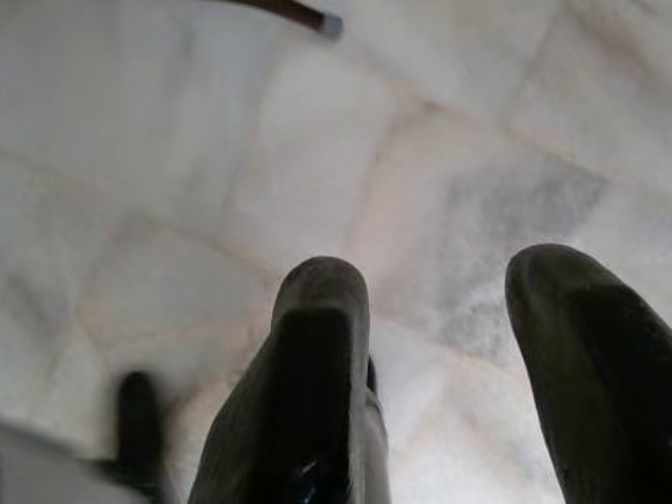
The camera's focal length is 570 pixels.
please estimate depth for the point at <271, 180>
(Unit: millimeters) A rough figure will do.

673

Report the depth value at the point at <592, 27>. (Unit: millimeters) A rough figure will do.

662

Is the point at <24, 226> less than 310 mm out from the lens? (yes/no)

No.

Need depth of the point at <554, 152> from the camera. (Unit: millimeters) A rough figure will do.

642

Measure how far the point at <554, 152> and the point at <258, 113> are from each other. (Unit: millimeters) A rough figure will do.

352

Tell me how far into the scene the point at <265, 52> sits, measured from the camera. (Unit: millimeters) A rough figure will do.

702

